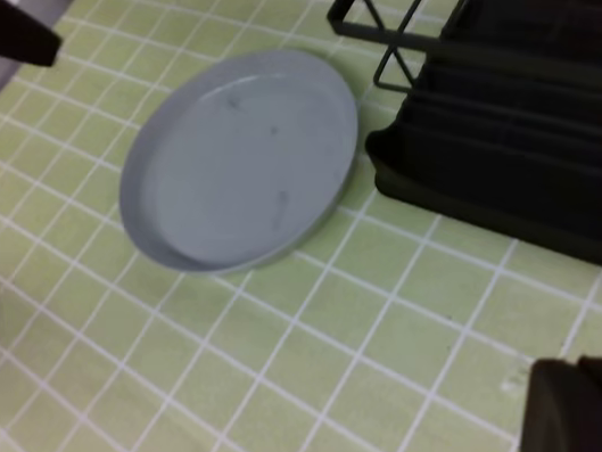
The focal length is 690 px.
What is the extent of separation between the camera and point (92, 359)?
46.9 cm

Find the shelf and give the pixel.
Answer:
[534, 85]

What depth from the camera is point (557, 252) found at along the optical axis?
37.5cm

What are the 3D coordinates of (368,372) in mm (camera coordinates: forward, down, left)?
(387, 82, -37)

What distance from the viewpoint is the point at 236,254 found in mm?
460

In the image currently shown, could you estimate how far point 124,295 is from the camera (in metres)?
0.483

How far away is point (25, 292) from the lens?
523 mm

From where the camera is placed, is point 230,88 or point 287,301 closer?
point 287,301

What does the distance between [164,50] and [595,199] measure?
373 millimetres

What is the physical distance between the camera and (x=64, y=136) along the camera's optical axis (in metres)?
0.589

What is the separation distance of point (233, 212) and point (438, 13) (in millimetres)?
198

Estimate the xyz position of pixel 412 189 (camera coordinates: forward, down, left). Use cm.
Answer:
(40.8, -2.1, -6.6)

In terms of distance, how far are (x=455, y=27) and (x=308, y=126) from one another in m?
0.117

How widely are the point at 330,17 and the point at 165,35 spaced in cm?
28.8

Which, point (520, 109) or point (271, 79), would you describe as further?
point (271, 79)

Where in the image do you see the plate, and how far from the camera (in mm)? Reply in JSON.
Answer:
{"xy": [244, 158], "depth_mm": 496}

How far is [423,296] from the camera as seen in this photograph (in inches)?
15.52

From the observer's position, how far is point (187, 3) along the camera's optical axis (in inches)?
23.76

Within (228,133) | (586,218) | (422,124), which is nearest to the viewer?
(586,218)
